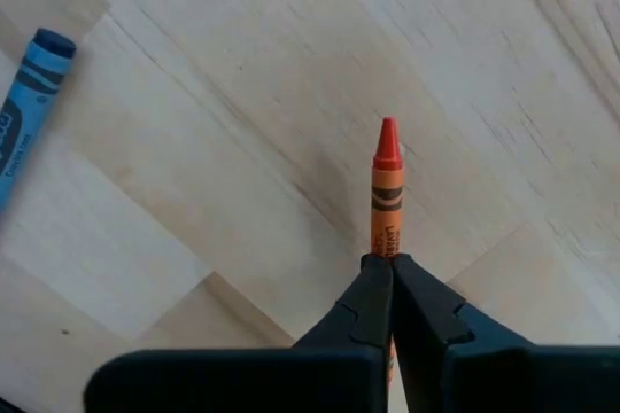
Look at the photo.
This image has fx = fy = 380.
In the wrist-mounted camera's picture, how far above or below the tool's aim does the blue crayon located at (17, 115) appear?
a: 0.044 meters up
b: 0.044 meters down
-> a
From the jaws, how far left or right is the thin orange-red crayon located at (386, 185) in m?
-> 0.003 meters to the left
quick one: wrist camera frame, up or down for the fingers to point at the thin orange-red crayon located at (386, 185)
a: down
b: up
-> b
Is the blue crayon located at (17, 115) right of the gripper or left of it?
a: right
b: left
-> b
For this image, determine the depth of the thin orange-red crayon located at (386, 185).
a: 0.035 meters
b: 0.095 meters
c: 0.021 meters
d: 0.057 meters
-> b
